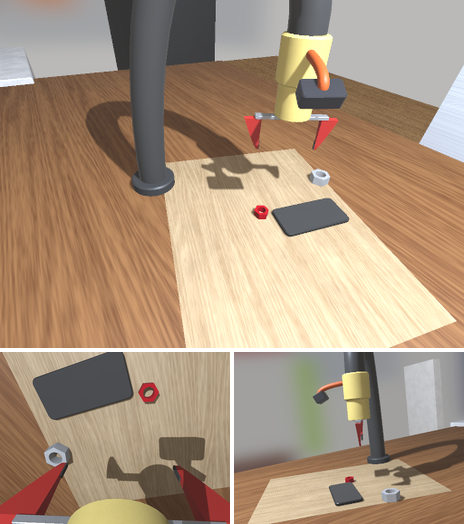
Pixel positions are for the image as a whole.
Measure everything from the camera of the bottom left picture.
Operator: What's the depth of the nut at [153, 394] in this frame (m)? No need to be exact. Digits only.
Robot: 0.23
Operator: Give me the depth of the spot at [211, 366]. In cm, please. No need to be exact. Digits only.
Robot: 22
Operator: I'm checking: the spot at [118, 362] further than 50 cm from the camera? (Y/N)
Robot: N
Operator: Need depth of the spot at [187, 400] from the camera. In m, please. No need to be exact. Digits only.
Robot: 0.24
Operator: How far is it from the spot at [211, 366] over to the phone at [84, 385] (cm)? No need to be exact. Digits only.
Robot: 19
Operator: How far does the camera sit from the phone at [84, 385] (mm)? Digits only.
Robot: 235
